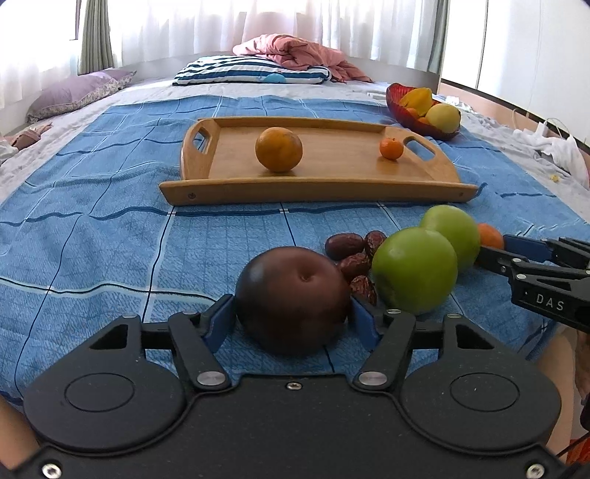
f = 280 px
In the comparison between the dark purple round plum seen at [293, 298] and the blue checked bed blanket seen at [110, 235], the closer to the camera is the dark purple round plum.
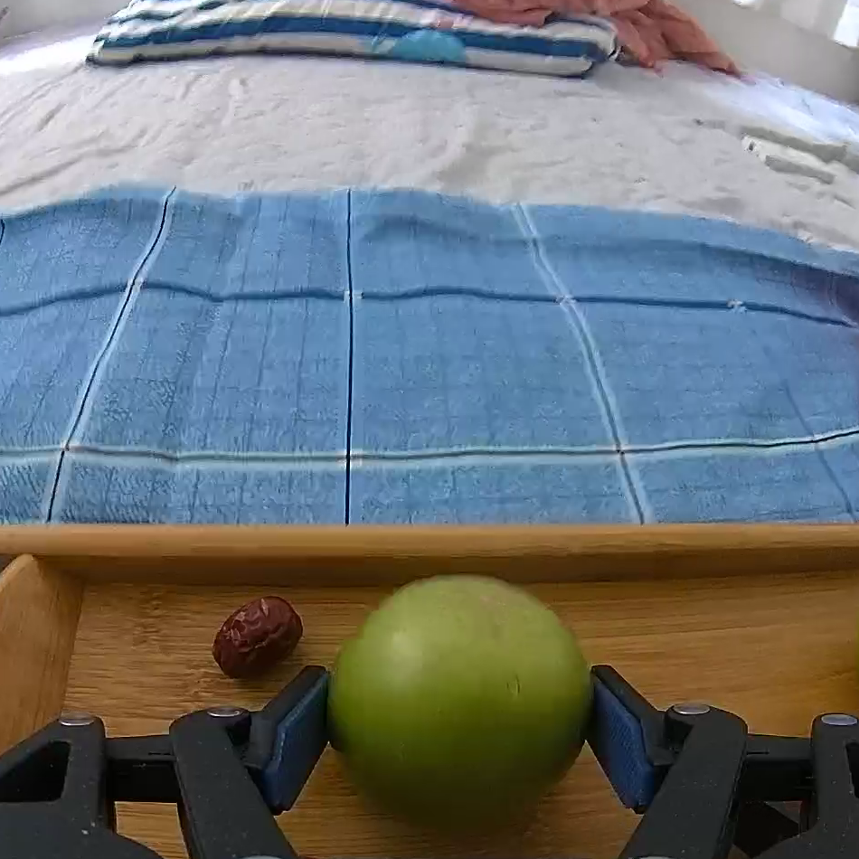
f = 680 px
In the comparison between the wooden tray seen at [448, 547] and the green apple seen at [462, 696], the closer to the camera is the green apple.
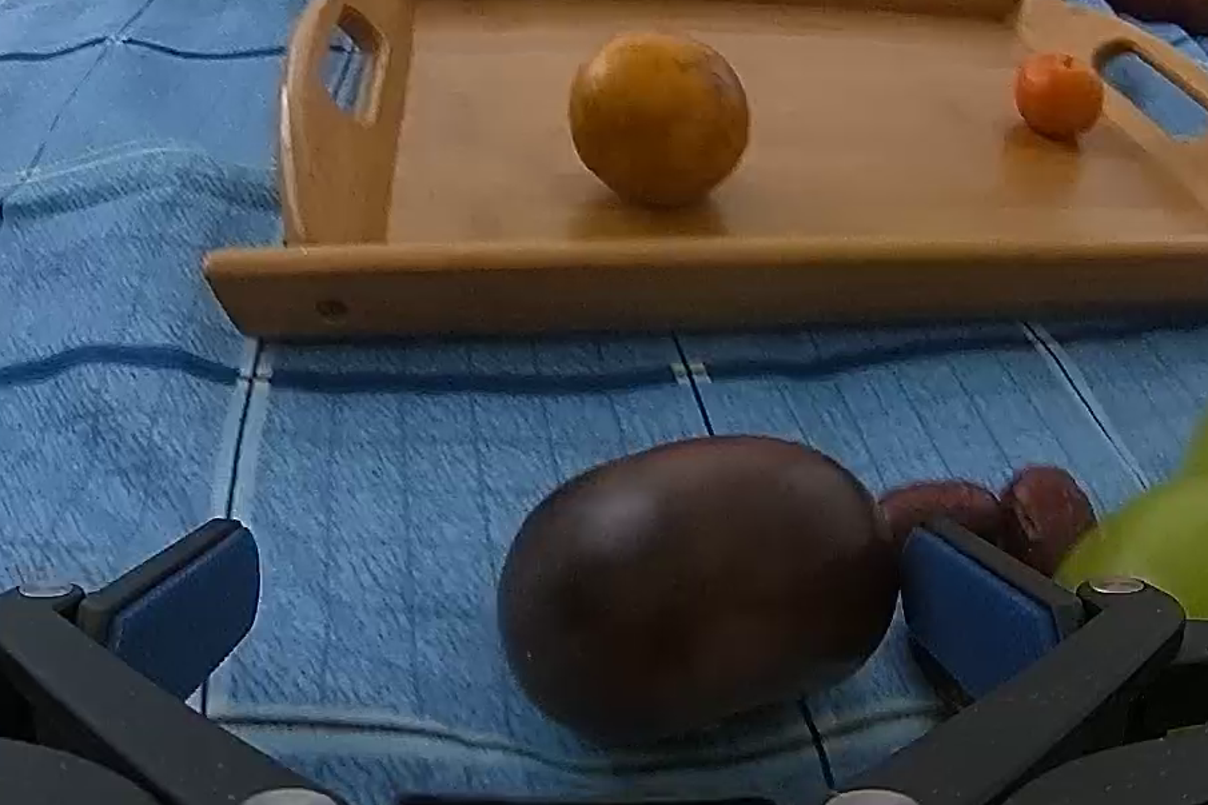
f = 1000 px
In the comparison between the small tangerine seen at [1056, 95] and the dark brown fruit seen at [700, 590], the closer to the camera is the dark brown fruit.
